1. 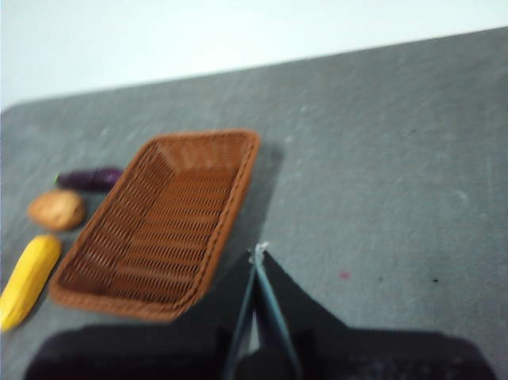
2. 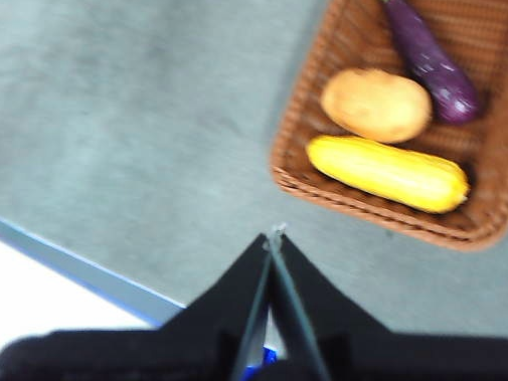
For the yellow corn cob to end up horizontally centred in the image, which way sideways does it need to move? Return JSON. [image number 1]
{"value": "right"}
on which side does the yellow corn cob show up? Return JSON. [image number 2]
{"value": "right"}
